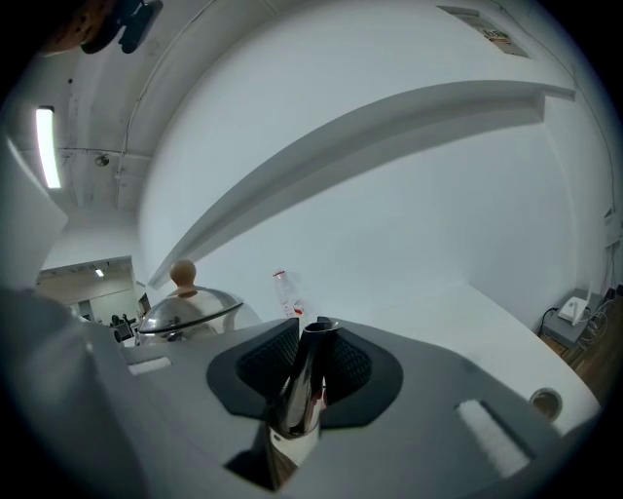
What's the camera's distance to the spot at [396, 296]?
51.1 cm
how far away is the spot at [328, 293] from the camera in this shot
61.9 cm
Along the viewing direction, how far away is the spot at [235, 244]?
80.1 cm
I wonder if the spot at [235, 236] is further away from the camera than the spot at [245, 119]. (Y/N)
Y
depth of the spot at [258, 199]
69.5 cm
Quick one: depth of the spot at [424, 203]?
43.2 cm
